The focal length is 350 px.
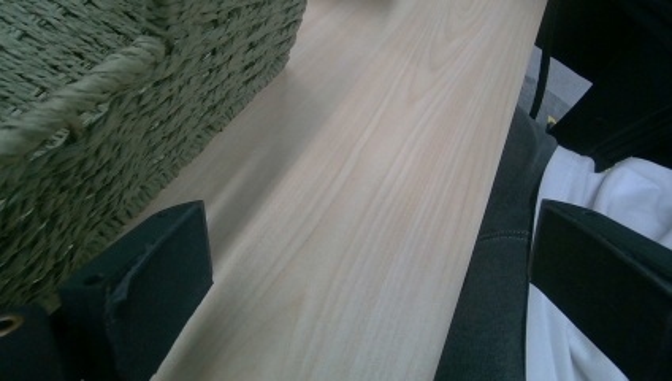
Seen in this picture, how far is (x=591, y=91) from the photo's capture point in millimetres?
460

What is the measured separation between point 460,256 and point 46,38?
0.727 feet

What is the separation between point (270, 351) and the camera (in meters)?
0.13

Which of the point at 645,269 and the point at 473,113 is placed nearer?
the point at 645,269

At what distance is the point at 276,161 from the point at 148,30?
90 mm

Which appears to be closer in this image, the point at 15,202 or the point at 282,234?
the point at 15,202

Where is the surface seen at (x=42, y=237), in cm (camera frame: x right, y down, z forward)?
(-7.9, 1.2, 9.1)

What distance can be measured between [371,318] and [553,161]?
291 mm

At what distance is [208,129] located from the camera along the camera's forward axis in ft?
0.49

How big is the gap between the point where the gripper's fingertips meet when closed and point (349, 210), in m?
0.06

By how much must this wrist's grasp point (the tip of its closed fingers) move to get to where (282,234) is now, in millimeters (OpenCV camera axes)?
(-34, 12, 42)

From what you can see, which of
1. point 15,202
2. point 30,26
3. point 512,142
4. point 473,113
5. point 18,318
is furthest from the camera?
point 512,142

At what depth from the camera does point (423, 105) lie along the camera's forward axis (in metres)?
0.23

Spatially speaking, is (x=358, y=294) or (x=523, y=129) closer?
(x=358, y=294)

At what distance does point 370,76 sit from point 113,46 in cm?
13.8

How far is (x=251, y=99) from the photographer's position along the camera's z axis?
171 mm

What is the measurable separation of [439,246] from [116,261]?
156 millimetres

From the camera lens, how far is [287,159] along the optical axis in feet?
0.56

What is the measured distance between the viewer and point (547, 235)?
3.38 inches

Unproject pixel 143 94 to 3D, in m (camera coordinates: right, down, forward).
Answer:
(-0.054, -0.027, 0.095)

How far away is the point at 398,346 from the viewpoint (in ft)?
0.50

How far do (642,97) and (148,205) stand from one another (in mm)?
553

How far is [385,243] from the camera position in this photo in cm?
17.3

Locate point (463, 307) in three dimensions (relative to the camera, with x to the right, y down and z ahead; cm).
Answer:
(9.4, 8.5, 25.2)

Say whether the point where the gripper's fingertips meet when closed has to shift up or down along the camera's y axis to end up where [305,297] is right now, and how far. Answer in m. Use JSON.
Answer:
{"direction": "down", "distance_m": 0.038}

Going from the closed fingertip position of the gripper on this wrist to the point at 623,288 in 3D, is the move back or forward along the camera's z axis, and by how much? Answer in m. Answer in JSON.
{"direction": "back", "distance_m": 0.046}

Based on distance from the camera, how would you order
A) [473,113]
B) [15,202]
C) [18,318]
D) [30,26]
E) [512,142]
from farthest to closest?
[512,142], [473,113], [30,26], [15,202], [18,318]
